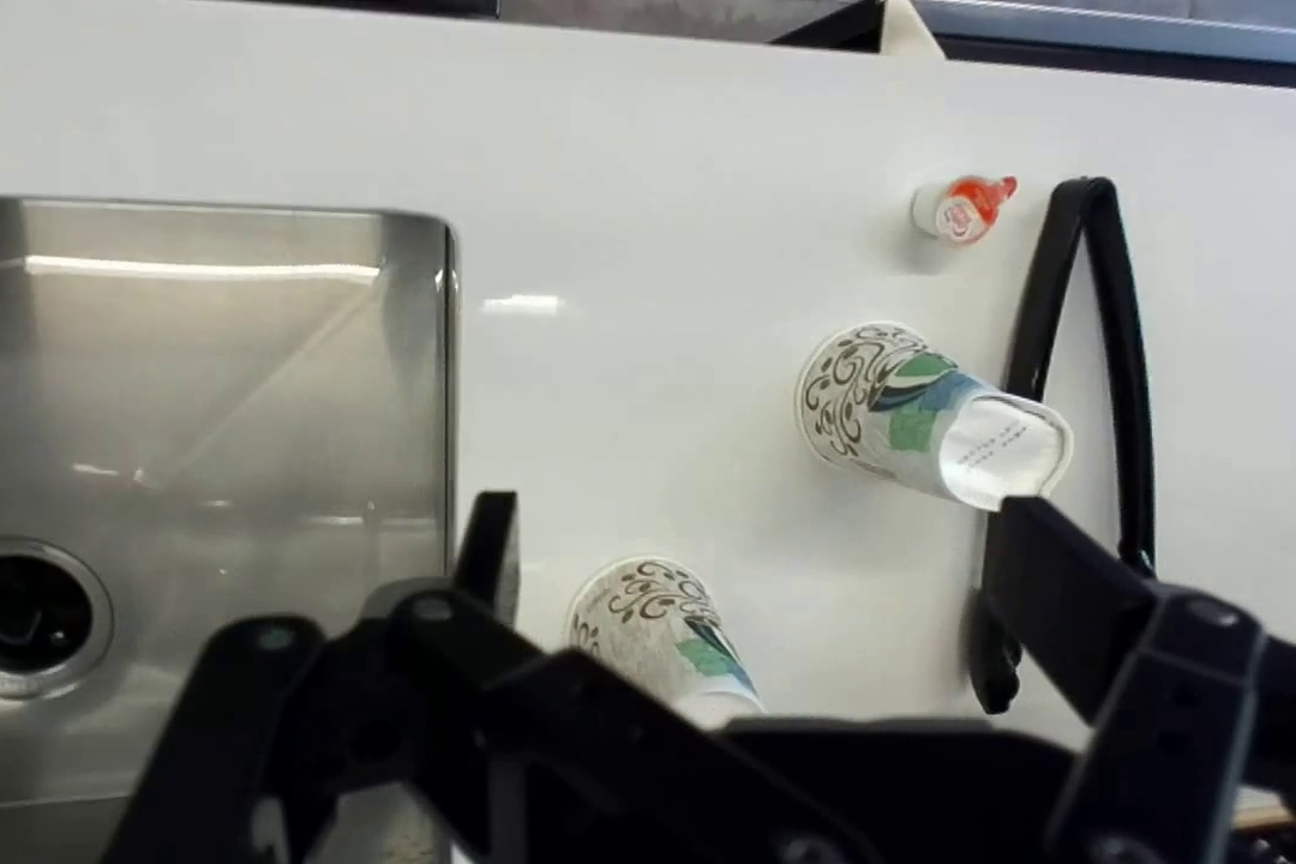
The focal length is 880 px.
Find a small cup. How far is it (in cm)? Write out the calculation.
Pixel: (901, 418)
Edge pixels: (802, 374), (1069, 456)
Size in pixels = sqrt((1069 - 802)^2 + (456 - 374)^2) = 279 px
True size ≈ 13.2 cm
Distance from the camera = focal length * true size / size in pixels = 880 * 13.2 / 279 = 41.6 cm
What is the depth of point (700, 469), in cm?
46.8
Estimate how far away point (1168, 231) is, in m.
0.483
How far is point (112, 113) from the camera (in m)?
0.374
